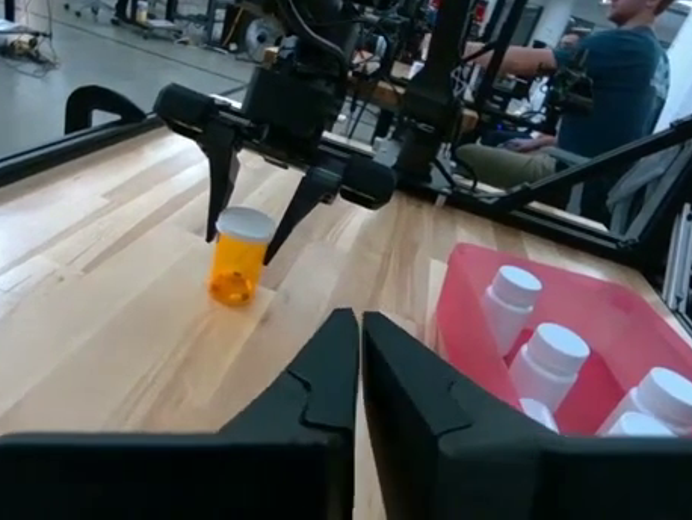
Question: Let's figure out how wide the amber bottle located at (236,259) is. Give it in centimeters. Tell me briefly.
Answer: The amber bottle located at (236,259) has a width of 3.9 centimeters.

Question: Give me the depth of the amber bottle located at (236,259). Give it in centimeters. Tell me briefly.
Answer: The amber bottle located at (236,259) lies at roughly 37.3 centimeters from the camera.

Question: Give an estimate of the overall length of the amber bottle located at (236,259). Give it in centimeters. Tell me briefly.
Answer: The object referred to as the amber bottle located at (236,259) is roughly 7.8 centimeters long.

